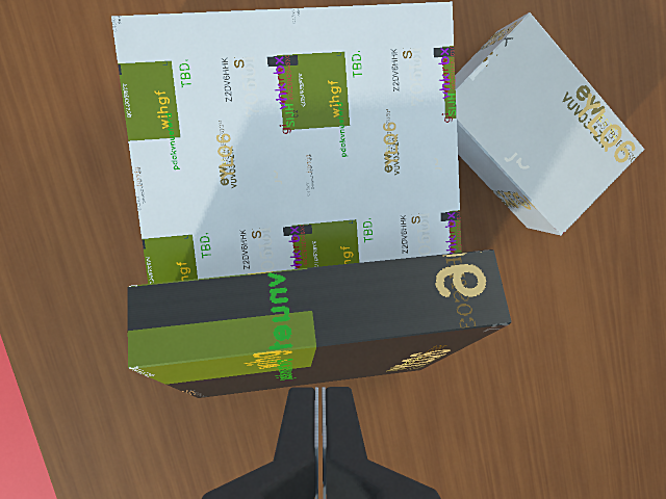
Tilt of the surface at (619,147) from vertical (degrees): 90°
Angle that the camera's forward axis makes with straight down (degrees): 12°
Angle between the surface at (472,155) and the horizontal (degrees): 90°
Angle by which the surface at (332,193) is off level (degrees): 0°
